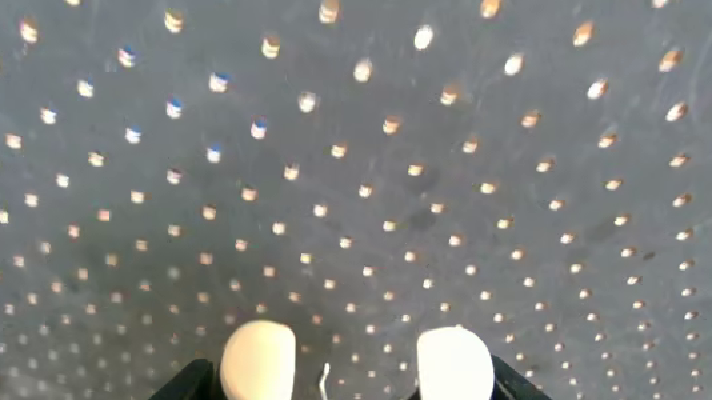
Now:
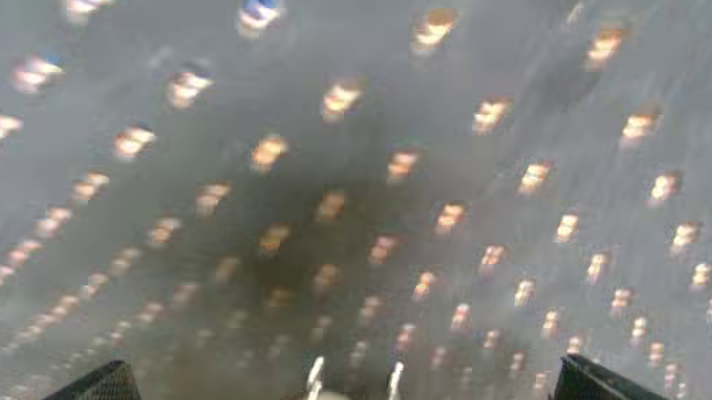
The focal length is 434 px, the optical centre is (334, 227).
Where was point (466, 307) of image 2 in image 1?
[373, 325]
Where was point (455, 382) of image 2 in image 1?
[364, 378]
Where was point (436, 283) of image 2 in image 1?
[357, 309]
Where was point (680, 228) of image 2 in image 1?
[483, 292]
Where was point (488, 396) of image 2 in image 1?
[385, 392]
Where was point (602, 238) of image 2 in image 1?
[445, 292]
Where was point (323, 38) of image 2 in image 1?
[315, 186]
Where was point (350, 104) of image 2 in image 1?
[322, 213]
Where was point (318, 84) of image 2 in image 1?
[308, 203]
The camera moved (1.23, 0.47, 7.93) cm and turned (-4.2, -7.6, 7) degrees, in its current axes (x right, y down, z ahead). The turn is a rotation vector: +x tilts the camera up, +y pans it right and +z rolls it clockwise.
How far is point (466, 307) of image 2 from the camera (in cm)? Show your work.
In image 1: (373, 325)
Lens distortion: small
Corrected for the turn = (373, 325) rotated by (4.2, 7.6, -7) degrees = (441, 285)
Shift in x = 441 - 466 = -25 px
Pixels from centre = 441 - 334 = 107 px
Depth = (focal length * move right - pixels from centre * move ahead) / shift = (434 * 1.23 - 107 * 7.93) / (-25) = (533.82 - 848.51) / (-25) = -314.69 / (-25) = 12.6 cm
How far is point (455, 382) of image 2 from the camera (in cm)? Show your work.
In image 1: (364, 378)
Lens distortion: small
Corrected for the turn = (364, 378) rotated by (4.2, 7.6, -7) degrees = (438, 338)
Shift in y = 338 - 382 = -44 px
Pixels from centre = 338 - 227 = 111 px
Depth = (focal length * move down - pixels from centre * move ahead) / shift = (434 * 0.47 - 111 * 7.93) / (-44) = (203.98 - 880.23) / (-44) = -676.25 / (-44) = 15.4 cm
